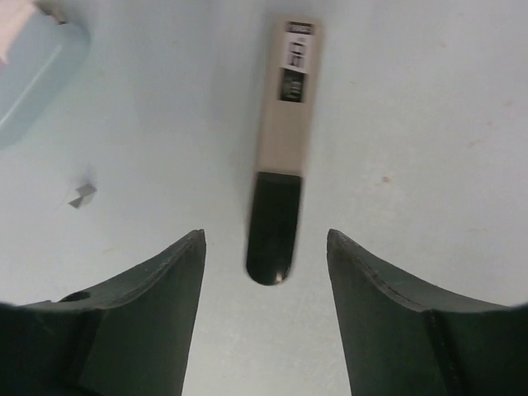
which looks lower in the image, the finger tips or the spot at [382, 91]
the finger tips
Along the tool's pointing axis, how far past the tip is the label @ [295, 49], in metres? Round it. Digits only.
0.08
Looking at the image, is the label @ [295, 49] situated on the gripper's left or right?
right
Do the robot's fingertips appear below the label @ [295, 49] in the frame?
yes
